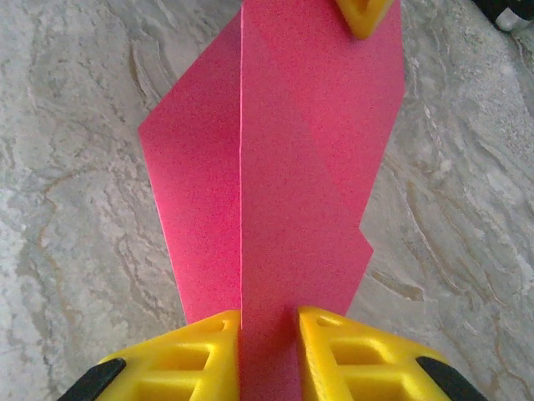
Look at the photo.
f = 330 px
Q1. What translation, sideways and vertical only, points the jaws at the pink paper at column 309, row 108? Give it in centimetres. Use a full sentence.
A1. In its own frame, the gripper should go toward the pink paper at column 309, row 108 by 1.3 centimetres right and 5.3 centimetres up.

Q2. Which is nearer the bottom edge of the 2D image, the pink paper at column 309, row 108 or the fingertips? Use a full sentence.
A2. The fingertips are closer to the bottom edge than the pink paper at column 309, row 108.

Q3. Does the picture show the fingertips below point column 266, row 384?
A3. No.

